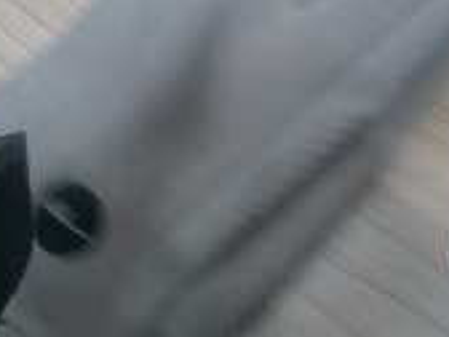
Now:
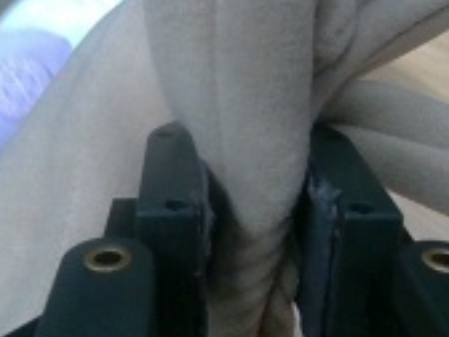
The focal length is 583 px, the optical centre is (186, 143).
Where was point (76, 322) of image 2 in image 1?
on the gripper
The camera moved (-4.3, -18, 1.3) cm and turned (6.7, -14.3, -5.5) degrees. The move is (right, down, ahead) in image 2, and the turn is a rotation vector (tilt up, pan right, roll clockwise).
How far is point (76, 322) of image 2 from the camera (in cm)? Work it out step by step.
In image 1: it moves with the camera, so can't triangulate
Estimated depth ≈ 5.9 cm
